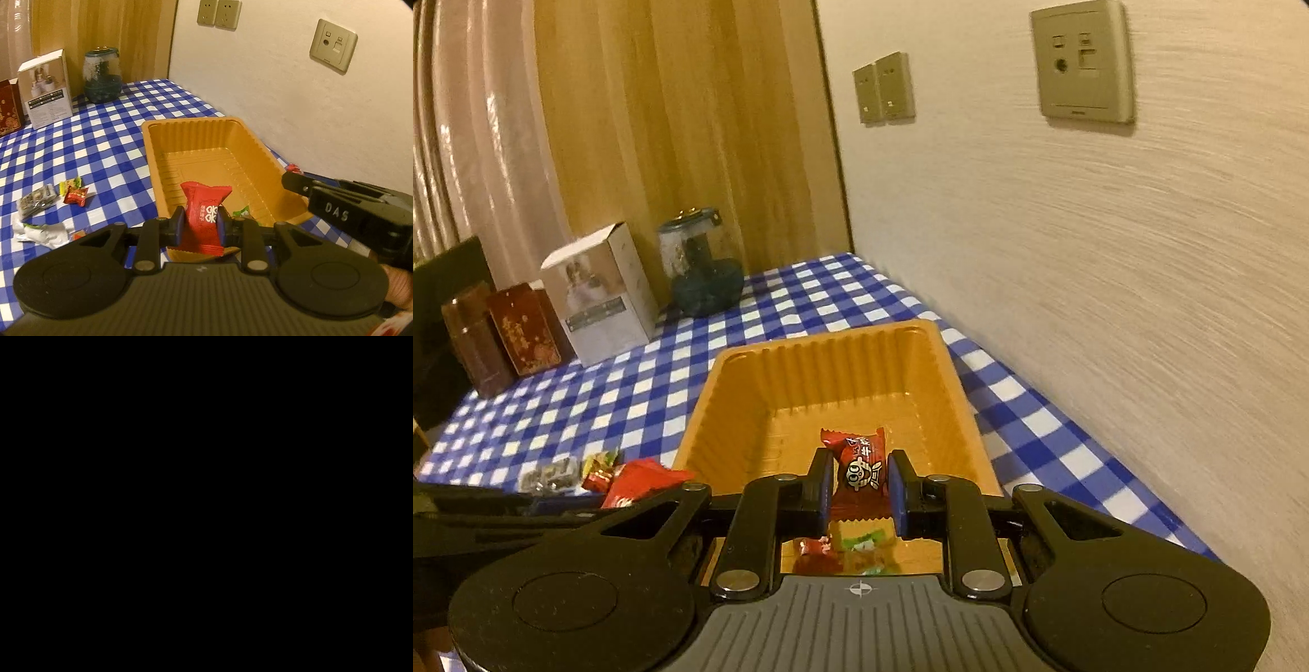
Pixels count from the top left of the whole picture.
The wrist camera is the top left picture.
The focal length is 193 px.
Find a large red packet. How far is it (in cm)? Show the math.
Location: (203, 215)
Edges: (197, 253), (206, 185)
Size in pixels = √((206 - 197)² + (253 - 185)²) = 69 px
Physical size ≈ 5.6 cm
Depth = focal length · physical size / size in pixels = 193 · 5.6 / 69 = 15.7 cm
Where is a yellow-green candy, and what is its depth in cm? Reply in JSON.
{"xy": [71, 184], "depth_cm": 28.0}
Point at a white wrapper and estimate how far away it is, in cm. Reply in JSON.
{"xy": [43, 232], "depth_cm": 19.8}
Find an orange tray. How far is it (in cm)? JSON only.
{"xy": [258, 145], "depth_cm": 35.0}
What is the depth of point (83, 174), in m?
0.32
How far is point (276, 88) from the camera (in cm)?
39.2
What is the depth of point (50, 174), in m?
0.30
